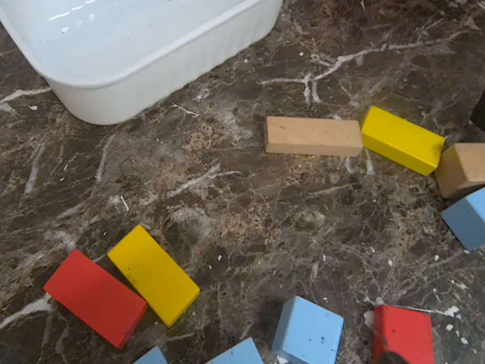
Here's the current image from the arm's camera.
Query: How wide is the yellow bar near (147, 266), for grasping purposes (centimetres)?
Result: Approximately 2.9 centimeters
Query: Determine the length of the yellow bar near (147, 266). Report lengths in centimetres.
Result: Approximately 6.0 centimeters
